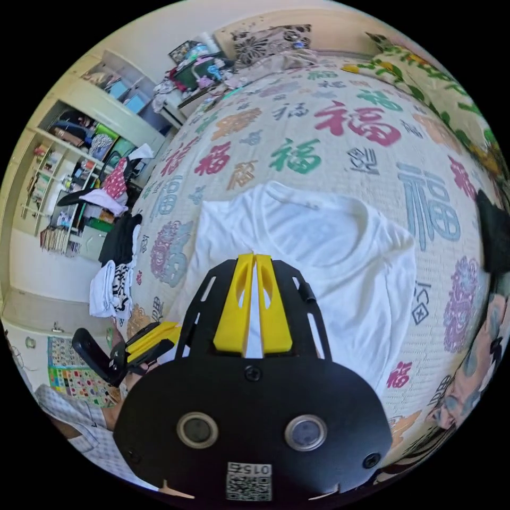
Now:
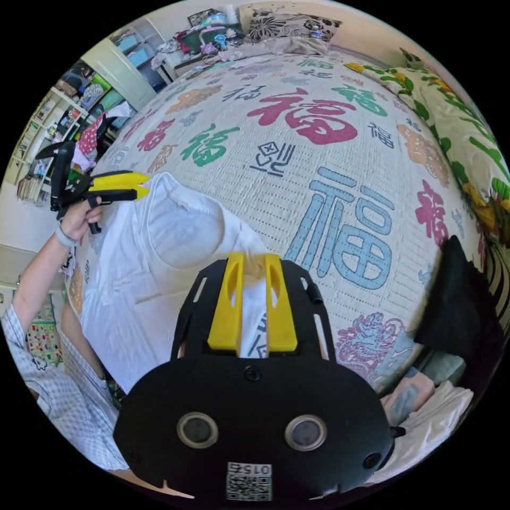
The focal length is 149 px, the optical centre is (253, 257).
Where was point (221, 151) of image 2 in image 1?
[316, 159]
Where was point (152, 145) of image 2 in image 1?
[216, 168]
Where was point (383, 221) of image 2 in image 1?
[444, 193]
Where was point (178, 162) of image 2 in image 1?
[272, 173]
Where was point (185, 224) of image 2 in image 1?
[317, 225]
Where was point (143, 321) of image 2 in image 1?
hidden
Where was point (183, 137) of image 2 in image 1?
[258, 154]
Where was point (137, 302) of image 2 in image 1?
hidden
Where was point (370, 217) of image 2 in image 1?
[437, 192]
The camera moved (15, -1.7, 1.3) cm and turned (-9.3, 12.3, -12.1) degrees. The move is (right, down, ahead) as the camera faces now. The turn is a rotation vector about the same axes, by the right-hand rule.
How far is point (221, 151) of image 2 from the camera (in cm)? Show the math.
Same point in image 1: (316, 159)
Lens distortion: too large to triangulate
Depth ≈ 19.1 cm
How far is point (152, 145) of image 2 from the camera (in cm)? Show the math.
Same point in image 1: (216, 168)
Lens distortion: too large to triangulate
Depth ≈ 24.8 cm
